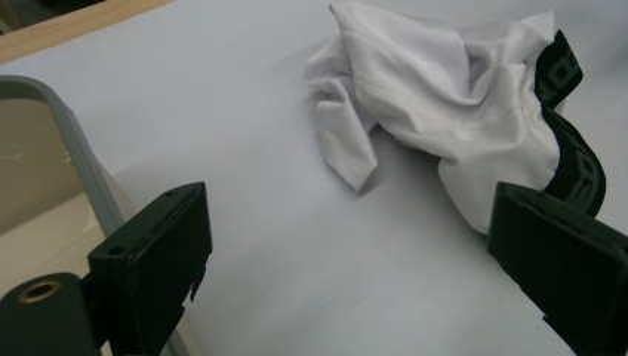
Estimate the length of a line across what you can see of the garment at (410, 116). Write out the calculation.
True size ≈ 13.6 cm
Edges: (316, 111), (547, 124)
Size in the image = √((547 − 316)² + (124 − 111)²) = 231 px
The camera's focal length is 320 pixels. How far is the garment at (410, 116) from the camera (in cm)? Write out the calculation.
Depth = focal length × true size ÷ size in the image = 320 × 13.6 ÷ 231 = 18.8 cm
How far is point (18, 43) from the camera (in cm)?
34.8
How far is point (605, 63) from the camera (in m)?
0.297
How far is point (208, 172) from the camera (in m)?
0.234
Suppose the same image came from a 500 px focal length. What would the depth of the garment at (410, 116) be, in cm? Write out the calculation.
Depth = focal length × true size ÷ size in the image = 500 × 13.6 ÷ 231 = 29.4 cm
